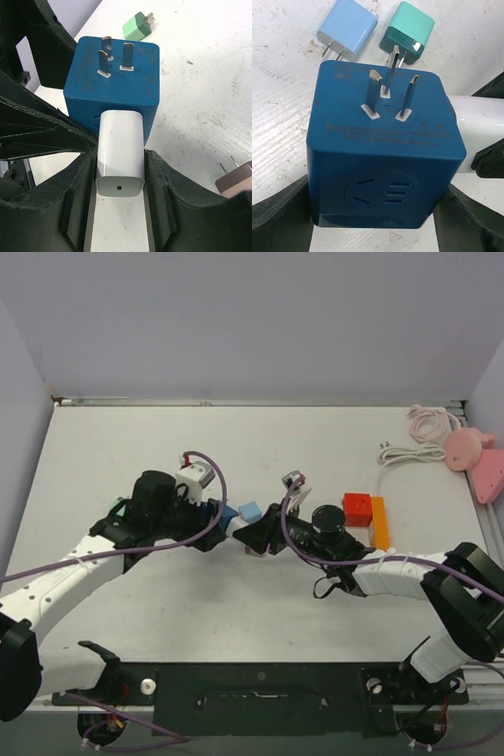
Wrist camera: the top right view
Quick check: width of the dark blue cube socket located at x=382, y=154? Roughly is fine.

2 inches.

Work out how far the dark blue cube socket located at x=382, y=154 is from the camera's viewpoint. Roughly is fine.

4 inches.

